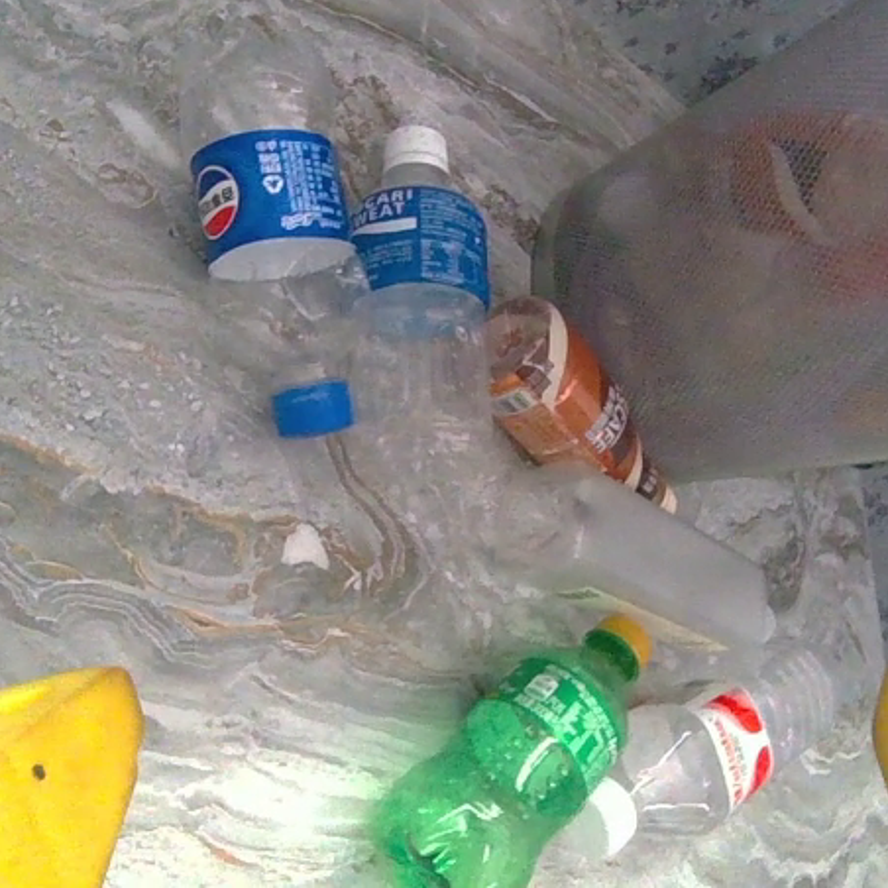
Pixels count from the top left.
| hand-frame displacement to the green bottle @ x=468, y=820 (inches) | left 0.5, then down 7.4, then forward 4.9 |
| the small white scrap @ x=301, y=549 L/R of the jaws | left |
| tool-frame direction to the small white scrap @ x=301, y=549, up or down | down |
